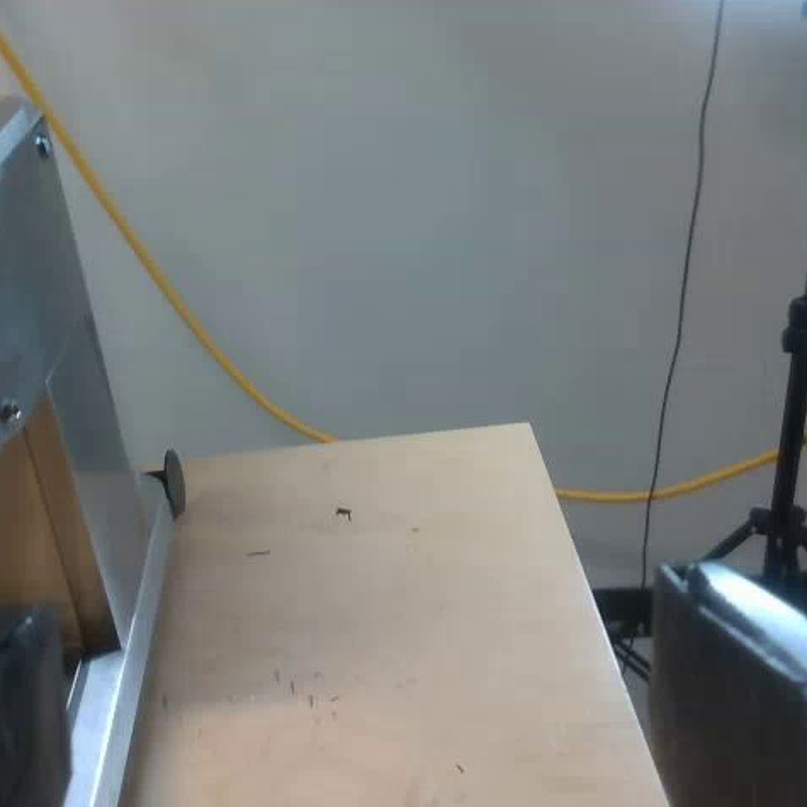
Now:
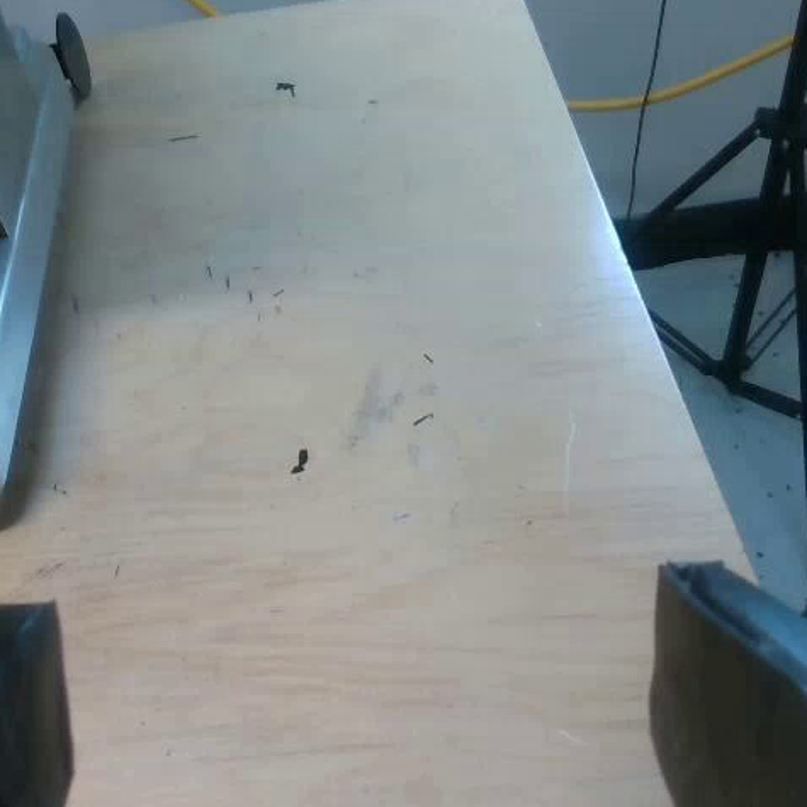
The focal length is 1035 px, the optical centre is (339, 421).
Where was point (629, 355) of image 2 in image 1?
[628, 776]
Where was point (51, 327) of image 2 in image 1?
[144, 720]
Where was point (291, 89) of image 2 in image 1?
[348, 514]
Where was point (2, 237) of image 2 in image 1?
[117, 648]
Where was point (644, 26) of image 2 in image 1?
[646, 434]
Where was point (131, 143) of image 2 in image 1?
[216, 555]
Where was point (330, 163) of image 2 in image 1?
[379, 583]
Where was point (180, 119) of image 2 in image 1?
[257, 536]
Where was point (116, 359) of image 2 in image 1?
[197, 753]
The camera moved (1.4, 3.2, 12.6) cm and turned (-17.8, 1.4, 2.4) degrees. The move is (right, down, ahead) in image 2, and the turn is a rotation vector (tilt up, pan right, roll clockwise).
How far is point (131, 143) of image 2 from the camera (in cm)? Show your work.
Same point in image 1: (216, 555)
Lens distortion: small
Corrected for the turn = (216, 555) rotated by (17.8, -1.4, -2.4) degrees = (188, 236)
Shift in y = 236 - 143 = 93 px
Pixels from centre = 236 - 421 = -185 px
Depth = (focal length * move down - pixels from centre * move ahead) / shift = (1035 * 3.2 - (-185) * 12.6) / 93 = (3312 - (-2331)) / 93 = 5643 / 93 = 60.7 cm
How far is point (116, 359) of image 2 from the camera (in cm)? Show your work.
Same point in image 1: (197, 753)
Lens distortion: small
Corrected for the turn = (197, 753) rotated by (17.8, -1.4, -2.4) degrees = (185, 427)
Shift in x = 185 - 116 = 69 px
Pixels from centre = 185 - 339 = -154 px
Depth = (focal length * move right - pixels from centre * move ahead) / shift = (1035 * 1.4 - (-154) * 12.6) / 69 = (1449 - (-1940.4)) / 69 = 3389.4 / 69 = 49.1 cm
